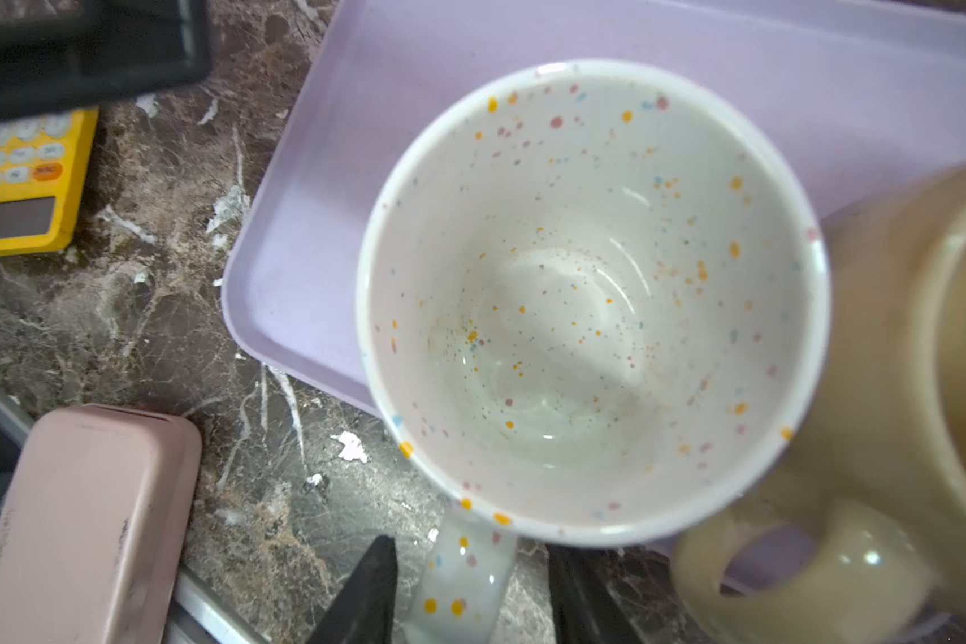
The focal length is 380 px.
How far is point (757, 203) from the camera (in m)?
0.074
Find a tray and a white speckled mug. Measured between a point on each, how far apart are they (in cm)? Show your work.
Tray: pixel (878, 88), depth ≈ 15.7 cm
White speckled mug: pixel (595, 286), depth ≈ 14.5 cm
Gap across the image ≈ 14.4 cm
Depth gap = 15.7 - 14.5 = 1.2 cm
Straight-line distance = sqrt(gap across the image^2 + depth gap^2) = sqrt(14.4^2 + 1.2^2) = 14.4 cm
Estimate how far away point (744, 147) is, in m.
0.072
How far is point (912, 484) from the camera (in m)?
0.070
